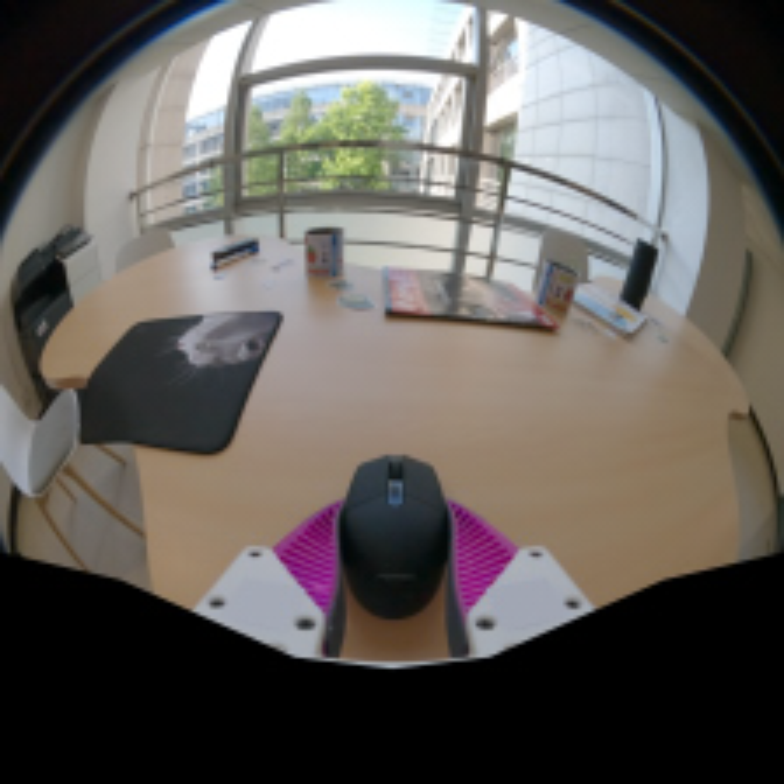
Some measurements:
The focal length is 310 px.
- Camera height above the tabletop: 0.195 meters
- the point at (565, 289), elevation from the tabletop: 0.048 meters
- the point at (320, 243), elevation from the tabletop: 0.066 meters
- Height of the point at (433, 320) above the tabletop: 0.000 meters
